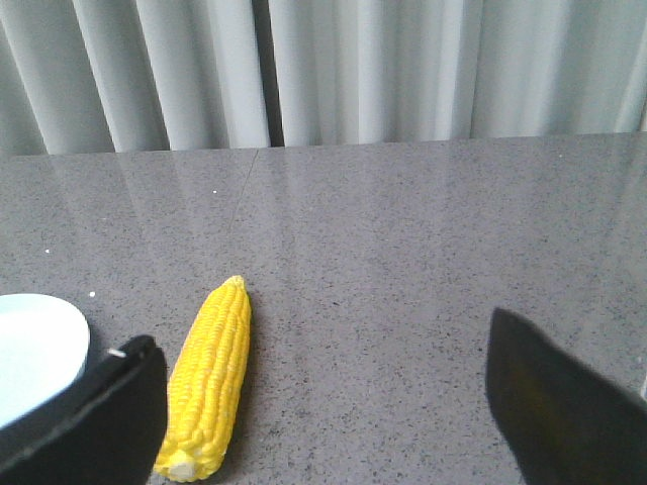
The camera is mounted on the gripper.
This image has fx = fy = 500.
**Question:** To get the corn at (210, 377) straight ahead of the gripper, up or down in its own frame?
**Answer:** down

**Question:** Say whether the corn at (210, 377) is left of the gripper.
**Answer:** yep

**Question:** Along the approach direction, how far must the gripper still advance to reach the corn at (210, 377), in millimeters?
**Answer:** 168 mm

